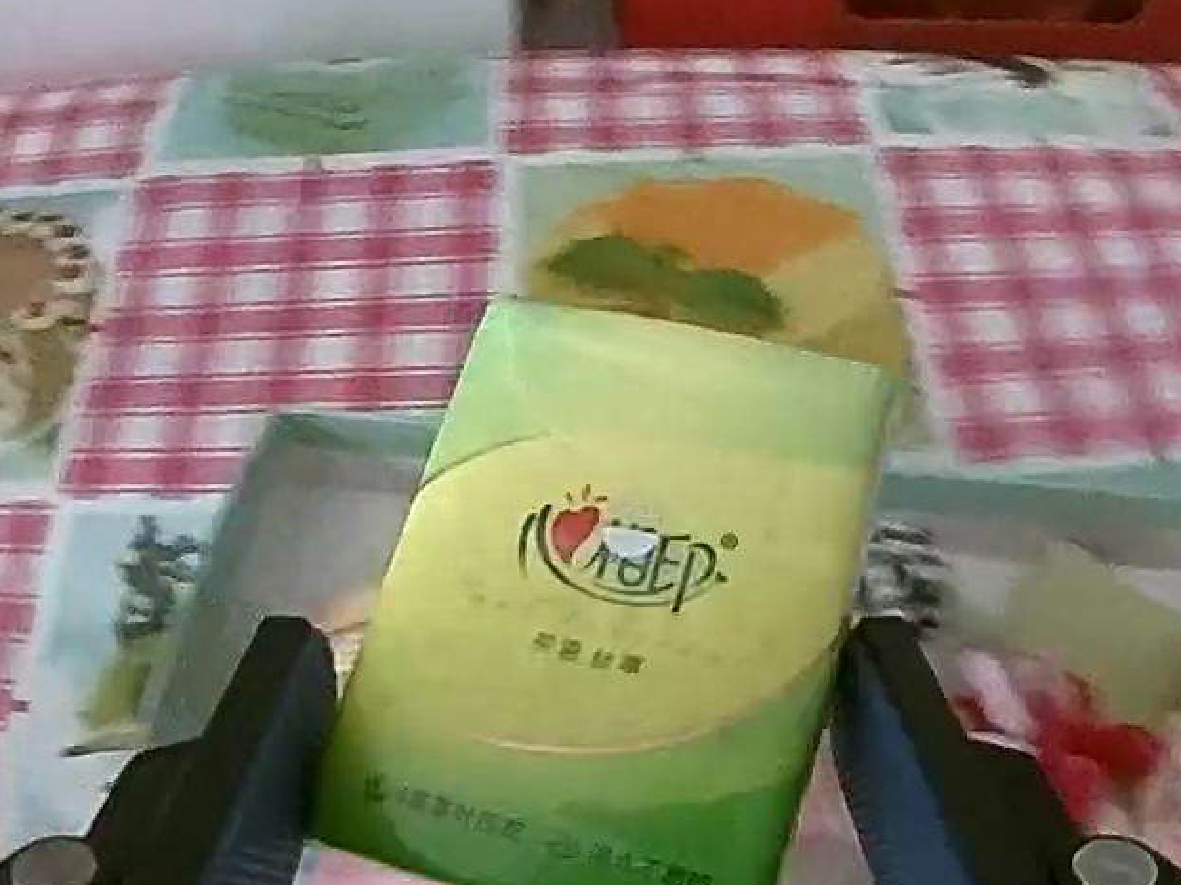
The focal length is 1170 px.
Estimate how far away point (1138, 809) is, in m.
0.21
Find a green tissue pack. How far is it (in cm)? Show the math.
Pixel: (596, 662)
Edges: (394, 553), (831, 675)
Apparent size = √((831 − 394)² + (675 − 553)²) = 454 px
True size ≈ 4.4 cm
Depth = focal length × true size / apparent size = 1170 × 4.4 / 454 = 11.3 cm
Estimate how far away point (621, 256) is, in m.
0.35
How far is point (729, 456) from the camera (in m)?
0.11
